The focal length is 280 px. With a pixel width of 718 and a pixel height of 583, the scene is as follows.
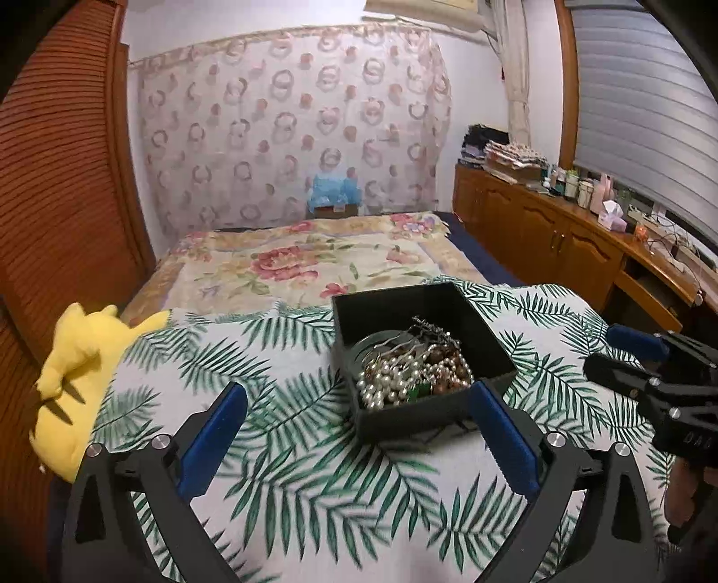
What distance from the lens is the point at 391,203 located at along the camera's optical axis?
201.3 centimetres

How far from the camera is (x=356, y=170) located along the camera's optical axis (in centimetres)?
185.3

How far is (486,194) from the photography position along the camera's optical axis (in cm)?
165.6

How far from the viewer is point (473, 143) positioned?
170.4cm

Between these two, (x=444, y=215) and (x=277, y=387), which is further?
(x=444, y=215)

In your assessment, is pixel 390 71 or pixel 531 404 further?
pixel 390 71

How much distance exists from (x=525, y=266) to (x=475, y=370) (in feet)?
4.881

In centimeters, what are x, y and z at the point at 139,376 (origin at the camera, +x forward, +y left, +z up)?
(23.7, 25.3, -8.3)

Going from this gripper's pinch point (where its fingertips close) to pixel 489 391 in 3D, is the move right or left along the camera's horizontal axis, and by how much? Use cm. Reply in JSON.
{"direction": "right", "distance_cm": 5.2}

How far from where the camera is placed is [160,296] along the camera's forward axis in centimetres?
76.9

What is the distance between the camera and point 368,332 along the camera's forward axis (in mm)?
285

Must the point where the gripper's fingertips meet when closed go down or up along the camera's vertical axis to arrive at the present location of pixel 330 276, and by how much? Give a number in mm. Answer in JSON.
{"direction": "up", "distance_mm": 133}

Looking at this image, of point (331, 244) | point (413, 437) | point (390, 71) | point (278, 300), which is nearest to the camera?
point (413, 437)

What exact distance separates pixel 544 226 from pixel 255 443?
157.7cm

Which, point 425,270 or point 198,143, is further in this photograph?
point 198,143

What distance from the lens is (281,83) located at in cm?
135.7

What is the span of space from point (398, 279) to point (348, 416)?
0.745 m

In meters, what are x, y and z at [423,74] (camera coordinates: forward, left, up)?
(1.440, -0.470, 1.674)

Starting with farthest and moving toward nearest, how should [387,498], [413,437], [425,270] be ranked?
[425,270] → [413,437] → [387,498]

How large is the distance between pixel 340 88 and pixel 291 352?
1949 millimetres

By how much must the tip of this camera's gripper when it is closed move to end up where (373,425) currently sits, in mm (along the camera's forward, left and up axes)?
(45, -10, -47)

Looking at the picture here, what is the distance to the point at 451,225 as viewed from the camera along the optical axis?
1.329 m

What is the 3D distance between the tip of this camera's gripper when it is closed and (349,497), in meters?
0.110

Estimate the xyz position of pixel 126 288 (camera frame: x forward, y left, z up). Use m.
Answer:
(0.828, 0.947, 0.068)

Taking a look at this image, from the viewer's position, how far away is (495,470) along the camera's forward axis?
6.76 inches

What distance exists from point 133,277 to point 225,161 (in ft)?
3.723

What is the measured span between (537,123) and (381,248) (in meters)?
1.615
